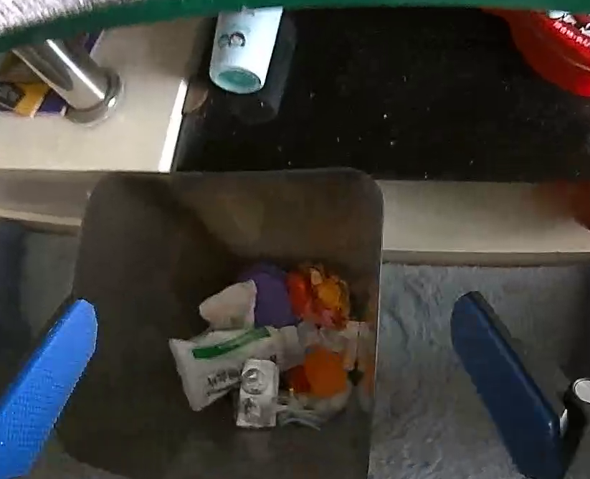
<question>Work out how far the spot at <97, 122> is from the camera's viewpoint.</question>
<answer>29.8 cm</answer>
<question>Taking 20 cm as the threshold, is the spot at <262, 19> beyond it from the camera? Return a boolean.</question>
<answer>true</answer>
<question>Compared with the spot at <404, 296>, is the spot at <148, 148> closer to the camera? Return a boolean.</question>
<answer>true</answer>
